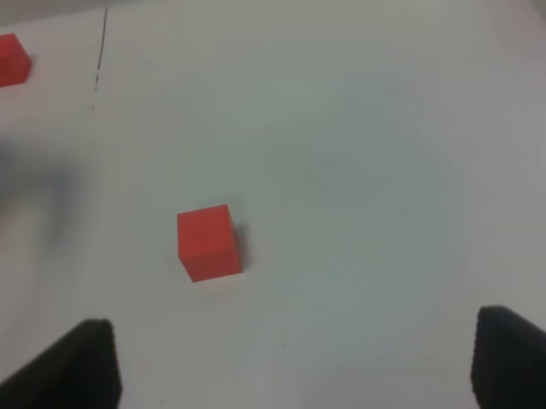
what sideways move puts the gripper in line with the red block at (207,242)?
left: 1.7 in
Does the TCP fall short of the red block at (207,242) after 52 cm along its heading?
no
